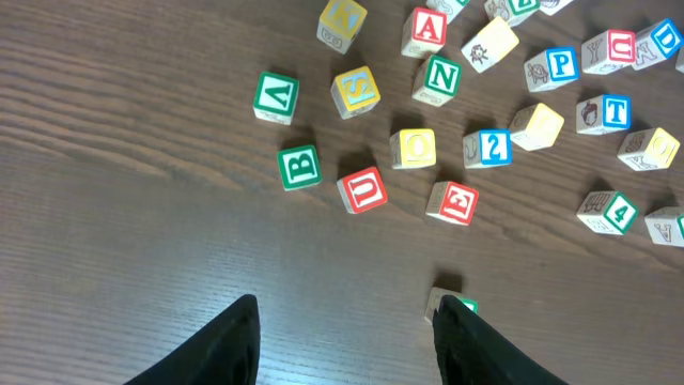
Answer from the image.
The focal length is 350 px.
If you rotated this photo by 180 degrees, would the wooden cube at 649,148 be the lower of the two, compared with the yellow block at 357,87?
no
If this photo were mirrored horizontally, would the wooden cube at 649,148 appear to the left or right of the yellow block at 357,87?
left
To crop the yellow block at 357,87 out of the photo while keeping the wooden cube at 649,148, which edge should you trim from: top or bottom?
top
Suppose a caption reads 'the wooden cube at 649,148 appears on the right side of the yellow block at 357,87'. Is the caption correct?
yes
